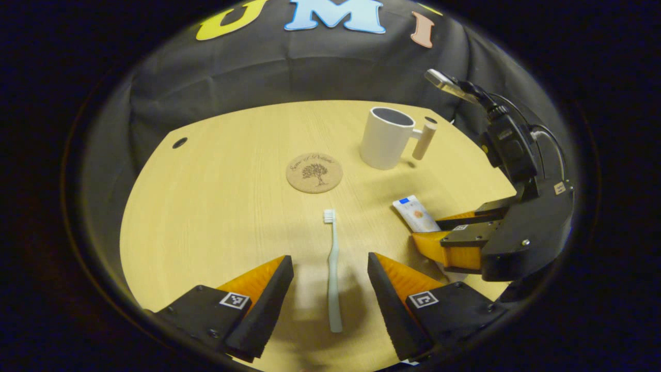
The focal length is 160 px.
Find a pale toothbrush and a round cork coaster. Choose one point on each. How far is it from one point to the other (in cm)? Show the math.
Pale toothbrush: at (329, 212), depth ≈ 23.0 cm
Round cork coaster: at (313, 169), depth ≈ 28.8 cm
Difference in the image plane ≈ 8.2 cm
Depth difference = 28.8 − 23.0 = 5.8 cm
Distance = √(difference in the image plane² + depth difference²) = √(8.2² + 5.8²) = 10.0 cm
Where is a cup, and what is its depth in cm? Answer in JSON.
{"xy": [391, 129], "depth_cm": 23.7}
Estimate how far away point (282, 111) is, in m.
0.468
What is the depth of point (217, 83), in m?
0.416
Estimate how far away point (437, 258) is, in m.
0.142
